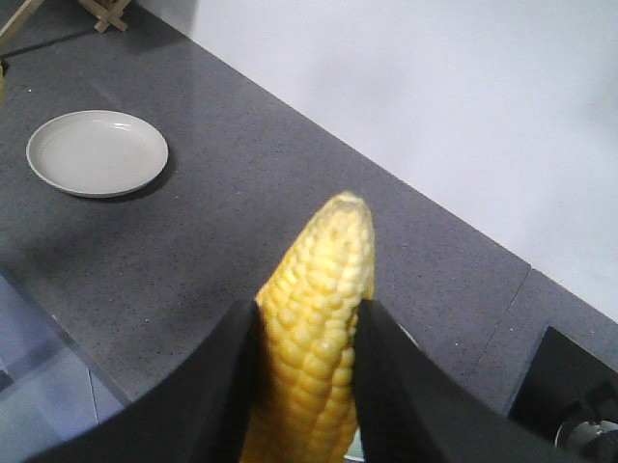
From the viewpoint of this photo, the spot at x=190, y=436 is 6.4 centimetres away.
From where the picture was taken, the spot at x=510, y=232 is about 81.4 centimetres away.
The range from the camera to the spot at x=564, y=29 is 63.6 centimetres.
